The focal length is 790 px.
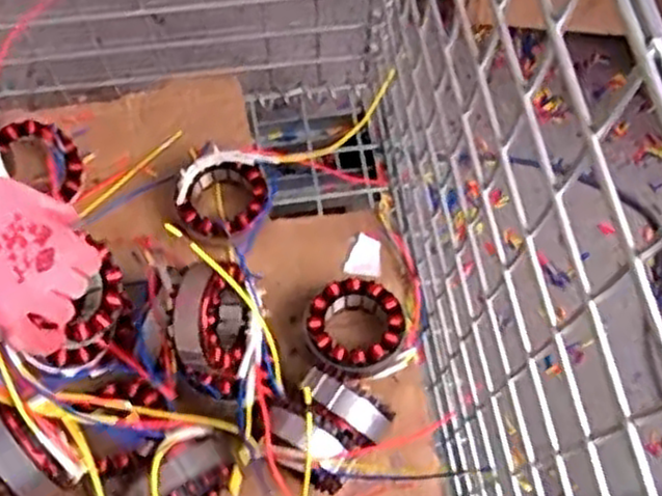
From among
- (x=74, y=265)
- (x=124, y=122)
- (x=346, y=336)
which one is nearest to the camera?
(x=74, y=265)

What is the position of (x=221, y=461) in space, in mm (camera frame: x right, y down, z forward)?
(-84, 166, 619)

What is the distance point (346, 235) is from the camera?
2.477 feet

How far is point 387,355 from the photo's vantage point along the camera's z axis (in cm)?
66.9

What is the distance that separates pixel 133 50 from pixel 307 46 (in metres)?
0.159

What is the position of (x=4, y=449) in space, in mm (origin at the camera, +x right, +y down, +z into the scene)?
(-221, 137, 552)

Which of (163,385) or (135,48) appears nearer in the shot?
(163,385)

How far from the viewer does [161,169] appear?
78.0 cm

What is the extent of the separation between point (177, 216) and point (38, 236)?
0.234 metres

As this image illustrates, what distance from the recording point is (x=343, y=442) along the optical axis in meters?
0.610

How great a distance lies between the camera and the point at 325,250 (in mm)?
755

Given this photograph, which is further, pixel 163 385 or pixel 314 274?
pixel 314 274

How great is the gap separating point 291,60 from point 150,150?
16.4 centimetres

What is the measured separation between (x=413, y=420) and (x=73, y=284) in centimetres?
30.9

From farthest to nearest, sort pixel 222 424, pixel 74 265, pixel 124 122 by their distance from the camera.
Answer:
1. pixel 124 122
2. pixel 222 424
3. pixel 74 265

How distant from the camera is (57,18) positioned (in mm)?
674

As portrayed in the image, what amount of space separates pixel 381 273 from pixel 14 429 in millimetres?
341

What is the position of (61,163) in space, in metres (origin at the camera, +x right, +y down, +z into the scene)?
(-0.240, -0.076, 0.728)

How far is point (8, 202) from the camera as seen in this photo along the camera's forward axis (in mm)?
519

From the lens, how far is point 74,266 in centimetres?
55.4

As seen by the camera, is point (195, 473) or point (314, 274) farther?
point (314, 274)

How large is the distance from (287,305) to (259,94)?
22.3 cm

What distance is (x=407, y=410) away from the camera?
2.287 feet
